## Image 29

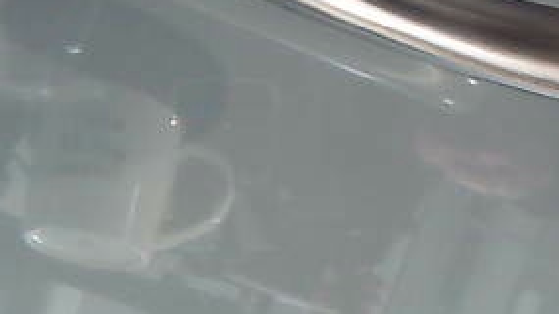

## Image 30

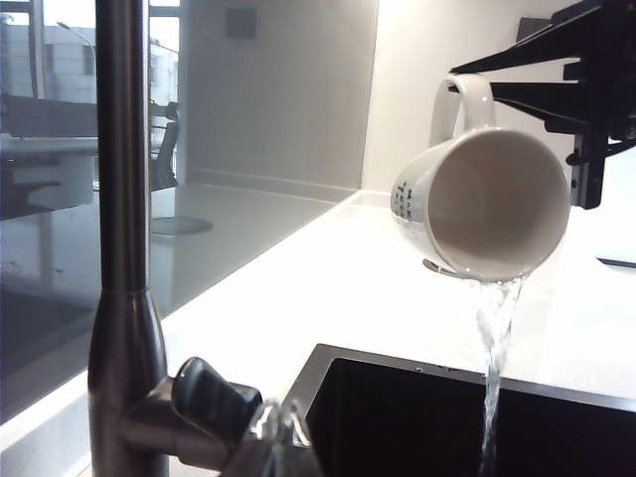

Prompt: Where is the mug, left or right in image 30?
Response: right

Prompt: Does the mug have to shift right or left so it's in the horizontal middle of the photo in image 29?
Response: right

